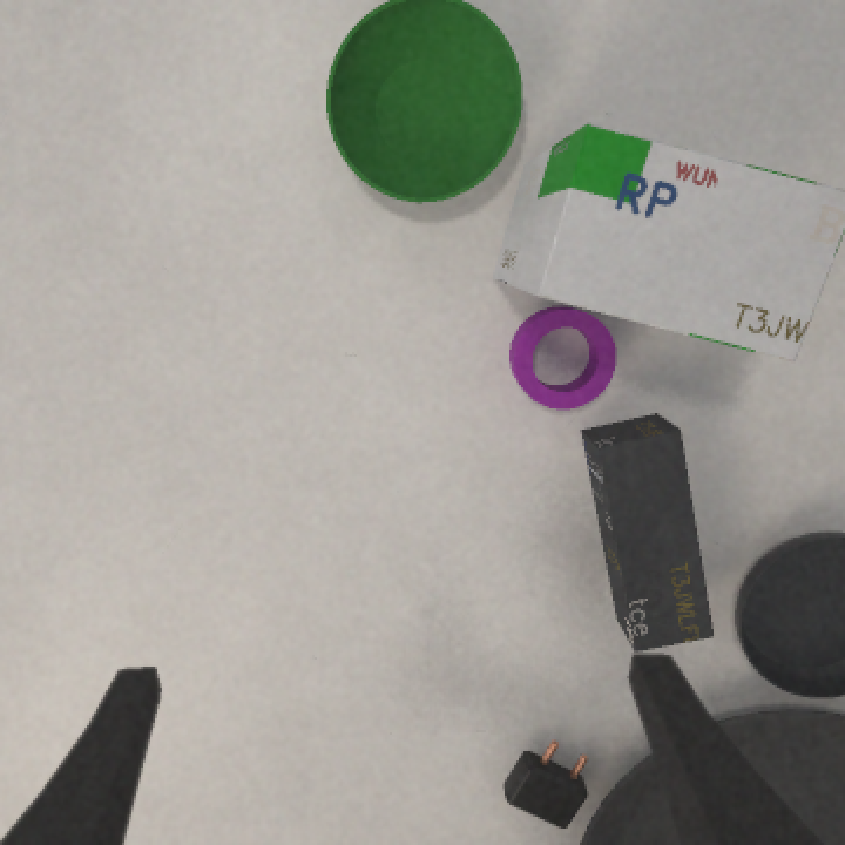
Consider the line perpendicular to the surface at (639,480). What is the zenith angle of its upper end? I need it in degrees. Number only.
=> 0
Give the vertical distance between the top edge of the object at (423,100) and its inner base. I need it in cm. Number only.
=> 3
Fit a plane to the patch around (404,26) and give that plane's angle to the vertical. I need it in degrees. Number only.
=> 37
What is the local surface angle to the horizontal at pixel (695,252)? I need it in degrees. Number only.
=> 0
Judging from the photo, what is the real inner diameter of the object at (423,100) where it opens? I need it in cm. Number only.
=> 8
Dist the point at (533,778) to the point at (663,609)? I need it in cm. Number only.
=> 13
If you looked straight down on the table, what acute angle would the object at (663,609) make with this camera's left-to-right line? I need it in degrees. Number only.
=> 77
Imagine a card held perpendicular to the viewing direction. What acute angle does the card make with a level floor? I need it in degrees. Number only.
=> 13
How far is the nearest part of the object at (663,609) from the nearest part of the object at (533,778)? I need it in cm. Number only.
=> 8
